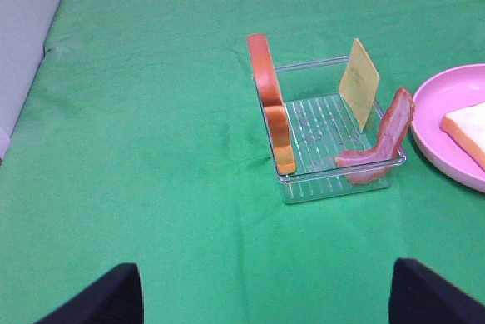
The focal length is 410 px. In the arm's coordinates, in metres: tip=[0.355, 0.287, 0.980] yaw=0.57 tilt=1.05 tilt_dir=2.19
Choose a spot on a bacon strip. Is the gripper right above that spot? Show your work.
Bacon strip: at (396, 121)
Going straight down, the gripper lands: below the image
Gap right in the image ≈ 0.126 m
Gap up in the image ≈ 0.266 m
Image right, in the arm's axes = (cos(yaw), sin(yaw)) = (cos(0.57), sin(0.57)) = (0.842, 0.540)
Image up, in the arm's axes = (-sin(yaw), cos(yaw)) = (-0.540, 0.842)
Move = gap right × image right + gap up × image up = 0.126 × (0.842, 0.540) + 0.266 × (-0.540, 0.842) = (-0.038, 0.292) m
Target = tip + move = (0.355, 0.287) + (-0.038, 0.292) = (0.317, 0.579) m
Distance to move = √((-0.038)² + 0.292²) = 0.294 m
Lined up (within 0.02 m)? 0.294 ≥ 0.02, so no
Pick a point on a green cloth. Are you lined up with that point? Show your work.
Green cloth: at (137, 162)
Going straight down, the gripper lands: below the image
Gap right in the image ≈ -0.170 m
Gap up in the image ≈ 0.286 m
Image right, in the arm's axes = (cos(yaw), sin(yaw)) = (cos(0.57), sin(0.57)) = (0.842, 0.540)
Image up, in the arm's axes = (-sin(yaw), cos(yaw)) = (-0.540, 0.842)
Move = gap right × image right + gap up × image up = -0.170 × (0.842, 0.540) + 0.286 × (-0.540, 0.842) = (-0.298, 0.149) m
Target = tip + move = (0.355, 0.287) + (-0.298, 0.149) = (0.057, 0.436) m
Distance to move = √((-0.298)² + 0.149²) = 0.333 m
Lined up (within 0.02 m)? 0.333 ≥ 0.02, so no
